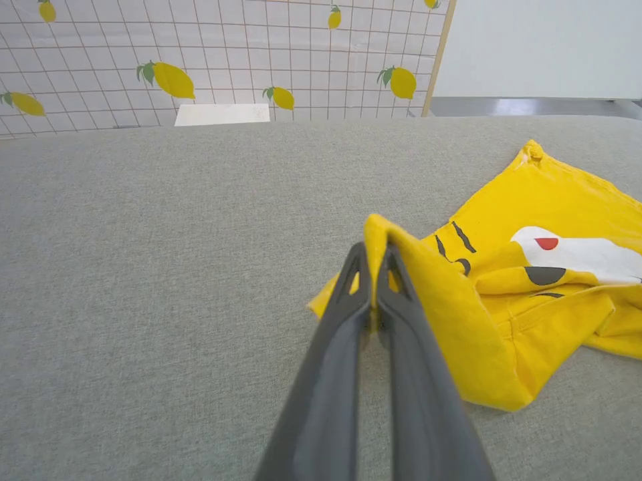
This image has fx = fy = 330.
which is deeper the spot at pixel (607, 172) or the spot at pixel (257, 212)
spot at pixel (607, 172)
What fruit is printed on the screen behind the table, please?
Lemons with green leaves
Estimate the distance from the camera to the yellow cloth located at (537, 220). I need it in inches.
11.4
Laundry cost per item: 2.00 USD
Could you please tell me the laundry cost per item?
2.00 USD
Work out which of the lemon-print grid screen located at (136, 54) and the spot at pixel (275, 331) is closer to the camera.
spot at pixel (275, 331)
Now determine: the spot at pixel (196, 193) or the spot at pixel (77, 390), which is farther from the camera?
spot at pixel (196, 193)
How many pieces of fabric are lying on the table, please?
There is one piece of fabric on the table.
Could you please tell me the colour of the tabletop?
The tabletop is grey.
